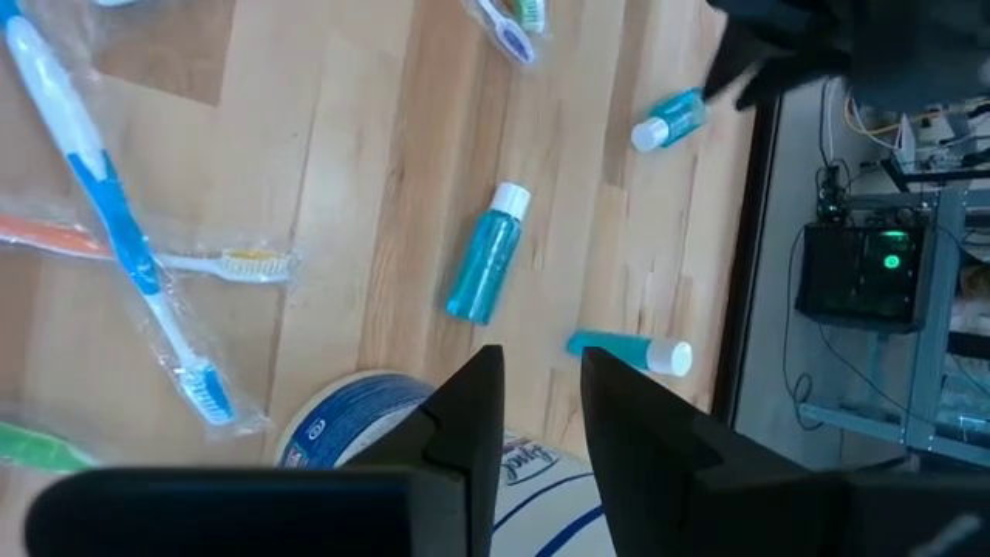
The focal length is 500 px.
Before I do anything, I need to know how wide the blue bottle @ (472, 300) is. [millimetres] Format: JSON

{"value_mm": 26}

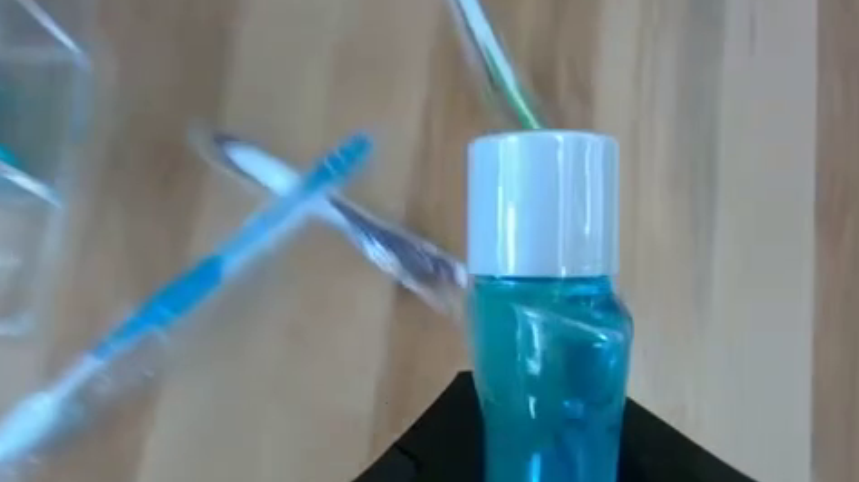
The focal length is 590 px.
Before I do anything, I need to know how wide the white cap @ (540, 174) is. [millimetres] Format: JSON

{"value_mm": 22}

